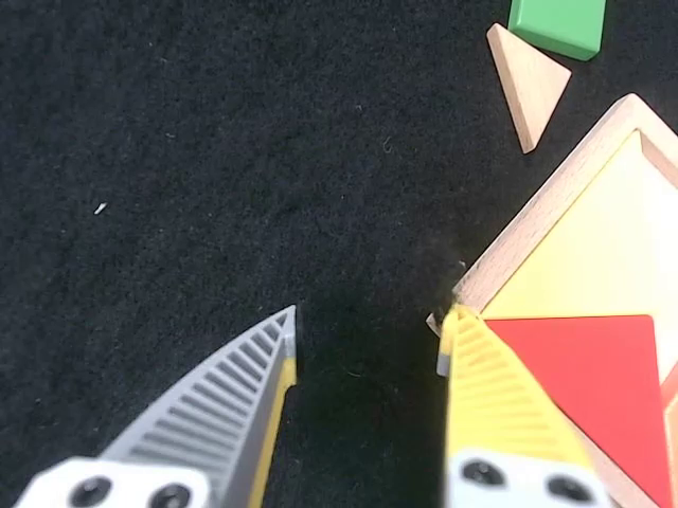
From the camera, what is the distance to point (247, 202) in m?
0.159

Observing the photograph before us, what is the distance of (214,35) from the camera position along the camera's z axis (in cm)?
16.5

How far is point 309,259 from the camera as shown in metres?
0.160

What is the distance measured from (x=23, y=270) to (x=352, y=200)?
0.341 feet

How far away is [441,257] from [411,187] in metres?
0.027

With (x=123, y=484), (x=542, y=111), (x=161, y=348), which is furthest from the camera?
(x=542, y=111)

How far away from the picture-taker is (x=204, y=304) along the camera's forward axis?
152 millimetres

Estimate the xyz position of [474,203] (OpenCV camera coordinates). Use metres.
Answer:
(0.052, -0.016, 0.172)

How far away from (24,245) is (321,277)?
0.091 meters

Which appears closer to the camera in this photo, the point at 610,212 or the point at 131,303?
the point at 131,303

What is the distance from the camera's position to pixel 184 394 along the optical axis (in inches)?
3.89

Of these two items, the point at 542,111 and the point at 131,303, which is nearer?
the point at 131,303

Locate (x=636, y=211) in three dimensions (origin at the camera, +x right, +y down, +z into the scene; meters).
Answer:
(0.115, -0.014, 0.180)

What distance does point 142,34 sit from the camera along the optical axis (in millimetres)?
161

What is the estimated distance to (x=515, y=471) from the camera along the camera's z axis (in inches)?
2.97

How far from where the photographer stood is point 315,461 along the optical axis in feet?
0.497

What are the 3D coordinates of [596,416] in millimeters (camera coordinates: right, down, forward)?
(92, 58, 165)

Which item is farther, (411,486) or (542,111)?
(542,111)

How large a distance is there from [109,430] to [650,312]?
0.189m

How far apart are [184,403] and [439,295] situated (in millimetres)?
97

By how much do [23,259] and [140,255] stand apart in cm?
3.3

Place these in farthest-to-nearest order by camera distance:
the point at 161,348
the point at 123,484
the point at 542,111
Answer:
the point at 542,111, the point at 161,348, the point at 123,484

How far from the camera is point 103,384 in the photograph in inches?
5.68
